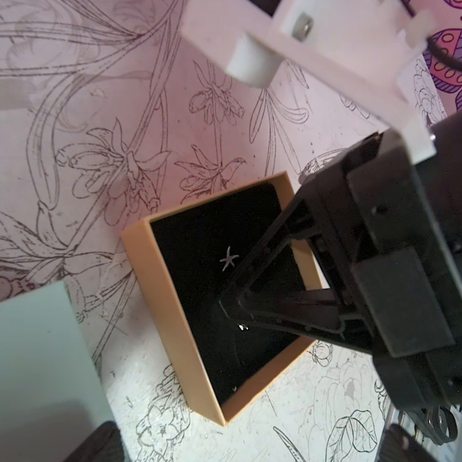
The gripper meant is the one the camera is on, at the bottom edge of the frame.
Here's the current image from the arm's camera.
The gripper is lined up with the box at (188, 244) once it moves 29 millimeters to the left and 29 millimeters up.
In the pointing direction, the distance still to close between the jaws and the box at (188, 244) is 70 millimeters.
